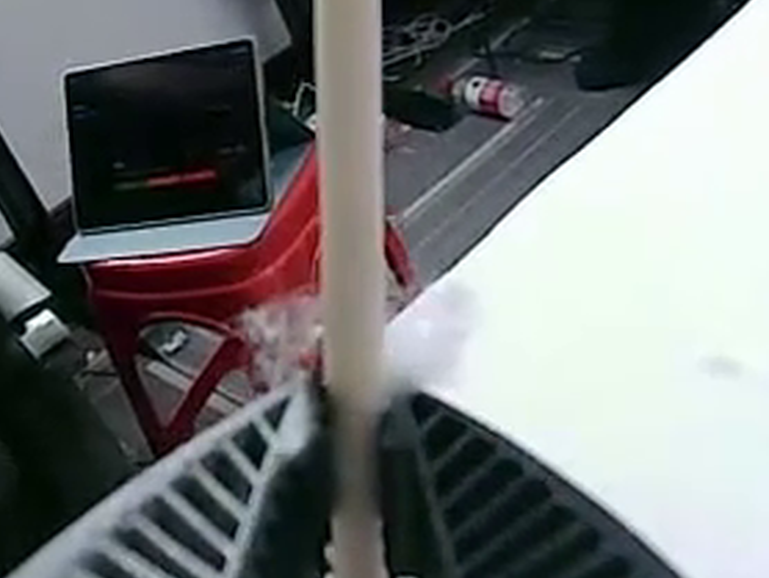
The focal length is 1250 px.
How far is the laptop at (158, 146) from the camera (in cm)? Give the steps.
True size ≈ 21.2 cm
Opposite edges: (149, 59), (171, 251)
Size in pixels = sqrt((171 - 149)^2 + (251 - 59)^2) = 193 px
Depth = focal length * true size / size in pixels = 1250 * 21.2 / 193 = 137.3 cm
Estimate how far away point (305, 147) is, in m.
1.401
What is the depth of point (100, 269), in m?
1.335
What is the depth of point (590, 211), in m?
0.622
